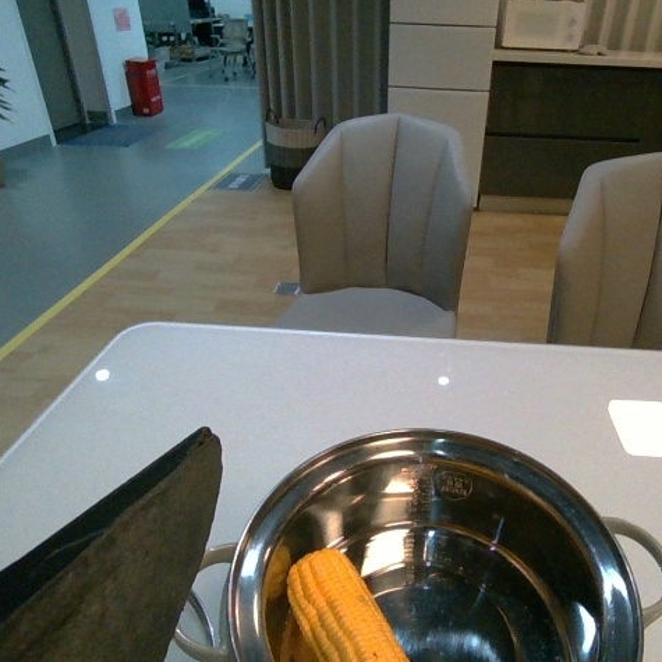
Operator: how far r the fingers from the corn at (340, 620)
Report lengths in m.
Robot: About 0.270m straight-line.
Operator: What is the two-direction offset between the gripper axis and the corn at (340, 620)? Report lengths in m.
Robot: Shift 0.042m left and 0.238m down.
